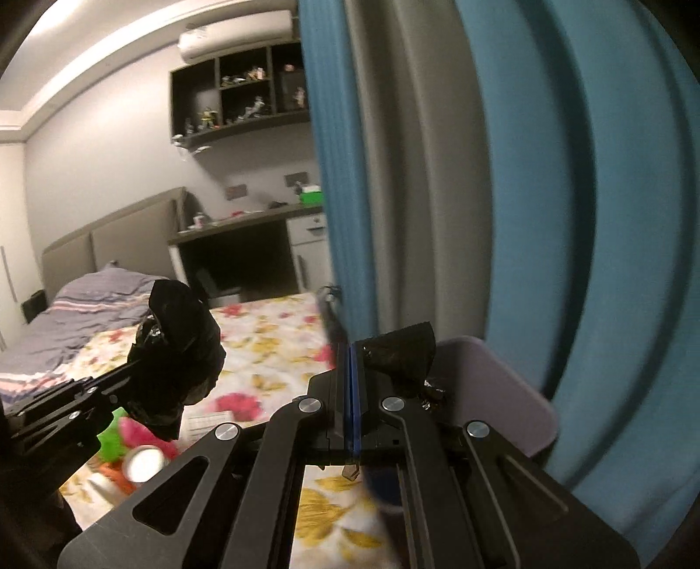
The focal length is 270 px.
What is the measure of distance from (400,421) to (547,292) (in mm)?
251

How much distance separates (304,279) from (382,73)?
1248 mm

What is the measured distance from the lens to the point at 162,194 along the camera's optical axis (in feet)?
5.15

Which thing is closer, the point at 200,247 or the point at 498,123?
the point at 498,123

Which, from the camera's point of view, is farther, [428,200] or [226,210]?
[226,210]

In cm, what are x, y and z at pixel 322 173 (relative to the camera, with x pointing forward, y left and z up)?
(122.0, 12.5, 54.1)

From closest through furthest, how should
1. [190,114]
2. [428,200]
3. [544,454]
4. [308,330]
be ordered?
1. [544,454]
2. [428,200]
3. [308,330]
4. [190,114]

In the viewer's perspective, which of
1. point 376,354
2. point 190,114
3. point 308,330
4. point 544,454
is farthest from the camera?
point 190,114

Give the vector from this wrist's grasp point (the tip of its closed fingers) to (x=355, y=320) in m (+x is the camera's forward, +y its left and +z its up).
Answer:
(0.935, -0.028, -0.096)

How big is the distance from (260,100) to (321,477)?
1937mm

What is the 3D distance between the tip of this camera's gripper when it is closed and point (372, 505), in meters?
0.19

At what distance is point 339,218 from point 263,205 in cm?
108.1

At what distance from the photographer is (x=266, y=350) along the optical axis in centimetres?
48.5

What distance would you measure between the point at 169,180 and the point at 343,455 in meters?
2.20

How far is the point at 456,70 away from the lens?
24.8cm

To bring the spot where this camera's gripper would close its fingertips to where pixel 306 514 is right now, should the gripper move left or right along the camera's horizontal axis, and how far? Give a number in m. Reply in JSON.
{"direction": "left", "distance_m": 0.043}

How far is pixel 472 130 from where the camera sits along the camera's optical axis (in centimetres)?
27.9

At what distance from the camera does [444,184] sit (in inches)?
13.52

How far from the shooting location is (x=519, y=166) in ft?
0.71

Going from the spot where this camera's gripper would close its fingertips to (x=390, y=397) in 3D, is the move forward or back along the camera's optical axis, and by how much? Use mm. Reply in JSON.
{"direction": "back", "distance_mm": 44}

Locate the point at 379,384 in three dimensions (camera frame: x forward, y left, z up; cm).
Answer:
(9.6, -1.2, -3.7)

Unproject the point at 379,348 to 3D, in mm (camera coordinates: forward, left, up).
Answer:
(119, -14, -28)

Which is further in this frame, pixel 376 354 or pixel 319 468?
pixel 319 468

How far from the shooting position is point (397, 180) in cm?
42.5

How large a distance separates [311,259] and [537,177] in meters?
1.34

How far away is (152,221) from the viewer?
146.2 centimetres

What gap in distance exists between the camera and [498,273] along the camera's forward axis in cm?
30.4
